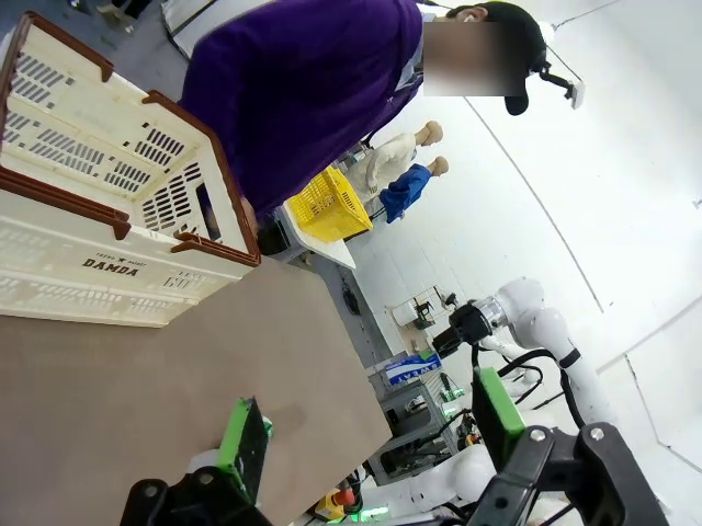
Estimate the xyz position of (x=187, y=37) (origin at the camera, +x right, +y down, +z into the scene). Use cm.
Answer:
(-114.3, -169.2, 237.4)

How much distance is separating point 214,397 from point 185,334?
0.108 meters

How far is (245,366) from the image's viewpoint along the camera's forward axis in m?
0.681

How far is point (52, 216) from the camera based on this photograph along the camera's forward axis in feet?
0.828

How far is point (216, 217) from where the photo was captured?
51.9 centimetres

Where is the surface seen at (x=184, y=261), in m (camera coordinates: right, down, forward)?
(-0.170, -0.011, 0.398)

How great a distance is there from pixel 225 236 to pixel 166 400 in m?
0.239

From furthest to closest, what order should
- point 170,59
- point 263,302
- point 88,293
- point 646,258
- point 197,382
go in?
point 646,258 > point 170,59 > point 263,302 > point 197,382 > point 88,293

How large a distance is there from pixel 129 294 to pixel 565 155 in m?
3.986

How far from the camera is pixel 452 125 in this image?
3.781m

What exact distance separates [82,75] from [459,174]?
12.310ft

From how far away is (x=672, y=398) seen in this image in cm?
285.8

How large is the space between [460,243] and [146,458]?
3.619m

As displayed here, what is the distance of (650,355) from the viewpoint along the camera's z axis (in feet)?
9.887

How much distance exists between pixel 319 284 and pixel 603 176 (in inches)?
134.28

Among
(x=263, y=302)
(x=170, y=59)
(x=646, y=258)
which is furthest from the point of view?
(x=646, y=258)

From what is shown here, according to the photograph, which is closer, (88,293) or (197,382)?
(88,293)

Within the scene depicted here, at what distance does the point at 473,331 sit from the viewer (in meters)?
0.875

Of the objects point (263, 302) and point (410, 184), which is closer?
point (263, 302)

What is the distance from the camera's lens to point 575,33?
3.206m

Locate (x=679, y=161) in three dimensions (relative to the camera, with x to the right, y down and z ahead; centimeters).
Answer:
(334.0, -110.4, 285.9)

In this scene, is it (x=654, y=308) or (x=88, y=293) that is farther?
(x=654, y=308)

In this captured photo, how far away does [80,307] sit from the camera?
37.8 centimetres
